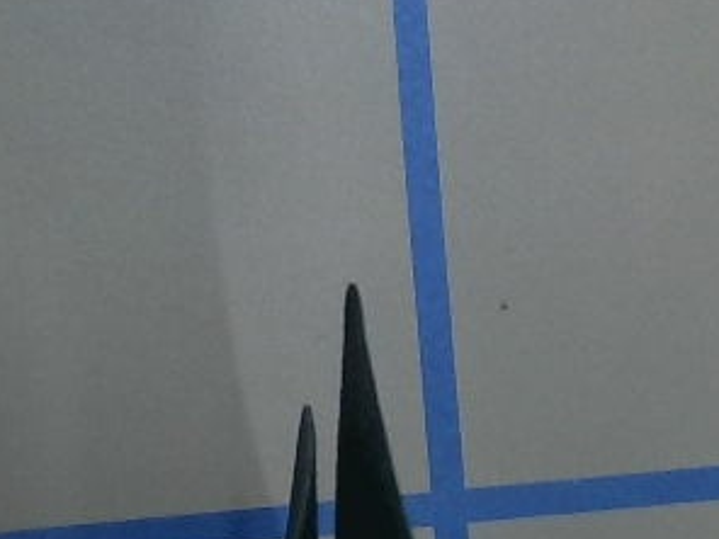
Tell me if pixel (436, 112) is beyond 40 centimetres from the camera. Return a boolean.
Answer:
false
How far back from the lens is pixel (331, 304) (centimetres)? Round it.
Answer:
33 centimetres
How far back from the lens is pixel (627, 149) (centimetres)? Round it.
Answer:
34 centimetres
